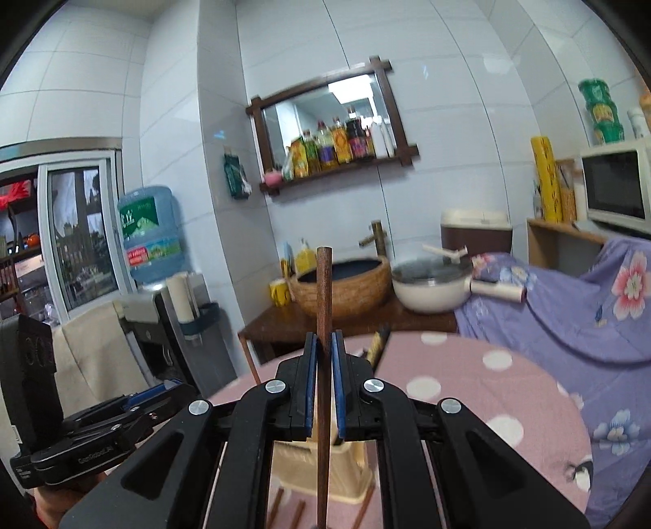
Q1. From the camera, how far is the basket located at (346,464)? Give it in mm. A rough figure will do. Digits only.
A1. 200

Q2. How far away does the brown wooden chopstick located at (324,309) sit from the point where this was shot? Give it in mm. A rough figure will do. Digits only.
A2. 128

Q3. Tell me the distance from the camera to the spot at pixel (384,427). Give it in mm. A rough figure will do. Digits only.
A3. 62

Q4. In three-dimensional space, how far apart are the basket located at (346,464) and the spot at pixel (300,92)? Give it in mm. A rough figure will do. Digits only.
A4. 1375

Q5. What is the depth value of the spot at pixel (239,104)? Give it in mm. A rough figure will do. Digits only.
A5. 1050

Q6. I'd like to know which is nearer the camera: the spot at pixel (299,426) or the spot at pixel (309,101).
A6. spot at pixel (299,426)

Q7. Please report the distance between the lens and the spot at pixel (300,92). Give it in mm. A rough figure will do. Digits only.
A7. 1008

Q8. Relative to the camera, is the spot at pixel (458,262) nearer than the spot at pixel (399,261)? Answer yes or no.
A8. Yes

